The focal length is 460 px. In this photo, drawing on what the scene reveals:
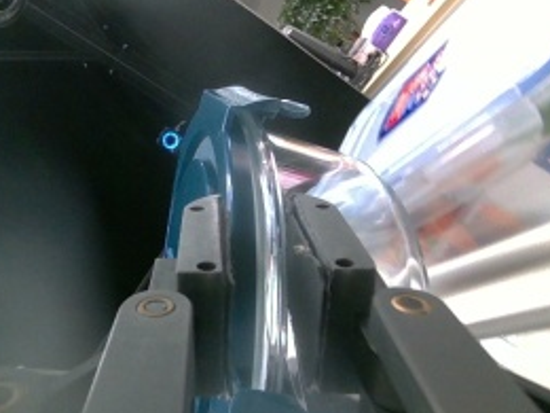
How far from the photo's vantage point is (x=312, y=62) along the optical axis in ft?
4.32

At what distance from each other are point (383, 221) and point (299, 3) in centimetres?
391.2

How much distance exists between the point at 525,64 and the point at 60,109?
154.3 centimetres

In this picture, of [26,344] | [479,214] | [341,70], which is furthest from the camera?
[341,70]

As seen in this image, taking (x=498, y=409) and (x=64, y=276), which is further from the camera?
(x=64, y=276)

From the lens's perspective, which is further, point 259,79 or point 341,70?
point 341,70

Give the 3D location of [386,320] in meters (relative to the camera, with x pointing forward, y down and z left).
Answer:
(0.069, 0.016, -0.016)

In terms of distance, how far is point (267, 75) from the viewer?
1386mm

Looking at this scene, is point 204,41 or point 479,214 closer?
point 479,214

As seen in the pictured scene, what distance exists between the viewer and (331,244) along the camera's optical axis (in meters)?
0.09

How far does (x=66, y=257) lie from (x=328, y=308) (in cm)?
138.3

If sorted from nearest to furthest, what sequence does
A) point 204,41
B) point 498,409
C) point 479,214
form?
1. point 498,409
2. point 479,214
3. point 204,41

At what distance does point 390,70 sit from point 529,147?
138.4 centimetres

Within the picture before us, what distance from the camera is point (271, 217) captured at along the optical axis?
0.10 metres

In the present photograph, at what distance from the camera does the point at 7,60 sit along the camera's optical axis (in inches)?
55.39

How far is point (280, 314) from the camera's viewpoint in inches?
3.47

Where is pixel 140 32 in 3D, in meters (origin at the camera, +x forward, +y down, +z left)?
(1.436, -0.560, 0.433)

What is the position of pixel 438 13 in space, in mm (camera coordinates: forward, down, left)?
(1304, -520, -437)

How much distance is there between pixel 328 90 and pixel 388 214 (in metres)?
1.25

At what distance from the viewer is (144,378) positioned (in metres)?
0.05

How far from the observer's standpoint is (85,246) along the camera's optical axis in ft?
4.40

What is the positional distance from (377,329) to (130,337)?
0.04 m

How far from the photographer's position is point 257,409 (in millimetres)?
85
